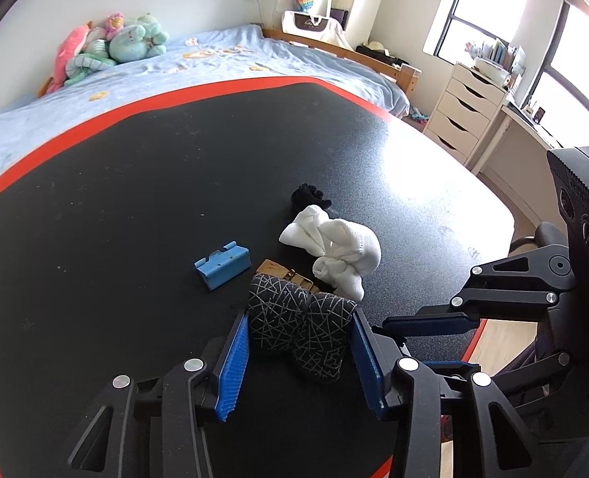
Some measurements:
The straight-line distance between the small black wad at x=308, y=196 and the black table at x=133, y=182 is 6.3 inches.
The camera is separated from the small black wad at x=308, y=196 by 7.4 inches.
Ranking the blue bed at x=216, y=66 and the white sock roll at x=339, y=252 by depth, the farther comes out as the blue bed.
The actual distance between the blue bed at x=216, y=66 and the white sock roll at x=339, y=252 is close to 33.9 inches.
The image puts the surface at x=329, y=441 at a depth of 4.0 inches.
Between the surface at x=467, y=214 and the surface at x=291, y=93, the more distant from the lens is the surface at x=291, y=93.
